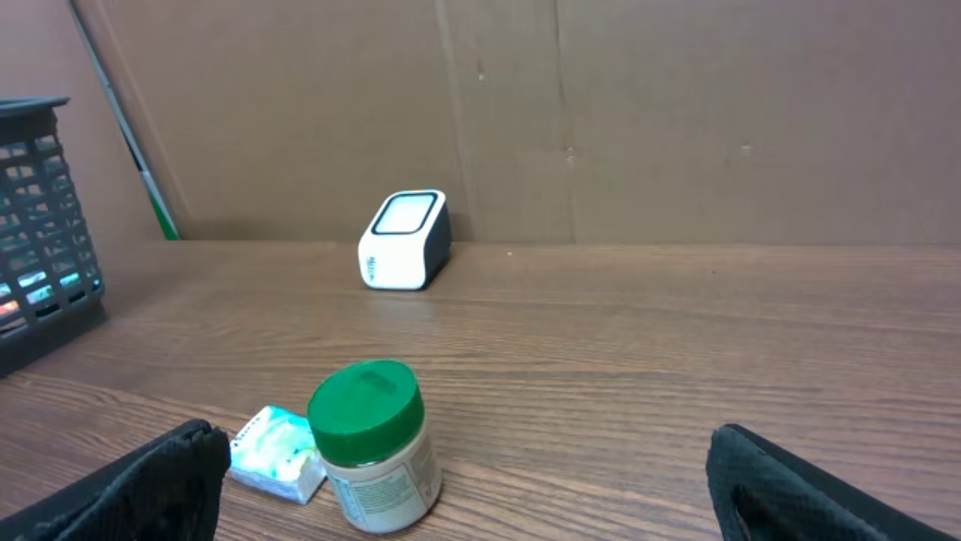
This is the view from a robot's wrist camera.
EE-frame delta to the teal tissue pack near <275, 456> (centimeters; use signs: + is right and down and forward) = [-13.6, 17.9, 17.1]
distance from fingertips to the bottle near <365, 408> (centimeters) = 19.4
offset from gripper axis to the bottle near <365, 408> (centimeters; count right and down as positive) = [-6.3, 11.4]
